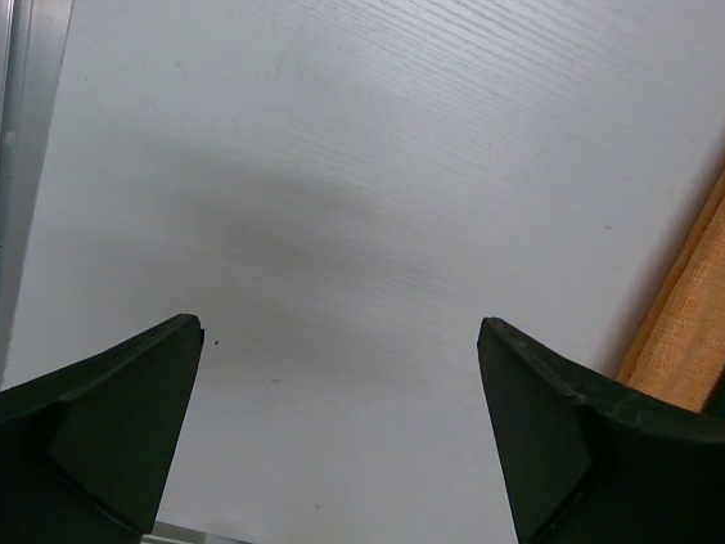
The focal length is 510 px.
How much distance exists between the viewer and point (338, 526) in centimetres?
35.8

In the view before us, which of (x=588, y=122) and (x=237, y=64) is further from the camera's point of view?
(x=588, y=122)

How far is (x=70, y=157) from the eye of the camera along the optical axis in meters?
0.257

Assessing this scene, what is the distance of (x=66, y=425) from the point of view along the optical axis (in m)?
0.082

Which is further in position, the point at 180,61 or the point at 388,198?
the point at 388,198

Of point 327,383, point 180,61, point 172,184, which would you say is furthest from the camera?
point 327,383

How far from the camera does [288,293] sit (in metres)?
0.293

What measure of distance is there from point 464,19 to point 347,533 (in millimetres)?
337

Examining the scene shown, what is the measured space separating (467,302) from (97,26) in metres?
0.243

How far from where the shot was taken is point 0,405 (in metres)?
0.080

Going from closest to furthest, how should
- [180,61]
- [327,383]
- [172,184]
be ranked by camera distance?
[180,61]
[172,184]
[327,383]

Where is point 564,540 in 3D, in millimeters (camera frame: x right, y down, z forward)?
(36, 47, 89)

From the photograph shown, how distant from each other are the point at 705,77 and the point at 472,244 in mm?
149

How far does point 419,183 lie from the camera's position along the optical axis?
0.905ft

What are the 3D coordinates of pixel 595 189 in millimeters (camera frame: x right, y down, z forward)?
(131, -46, 285)

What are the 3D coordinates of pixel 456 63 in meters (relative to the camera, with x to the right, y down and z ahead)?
(0.048, -0.106, 0.255)

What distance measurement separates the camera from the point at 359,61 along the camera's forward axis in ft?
0.825

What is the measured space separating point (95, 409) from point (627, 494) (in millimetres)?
88

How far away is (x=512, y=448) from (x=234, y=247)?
0.201 metres

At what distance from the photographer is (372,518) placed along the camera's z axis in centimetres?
35.8

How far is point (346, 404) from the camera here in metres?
0.323

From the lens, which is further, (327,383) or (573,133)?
(327,383)

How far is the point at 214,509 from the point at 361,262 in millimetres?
206
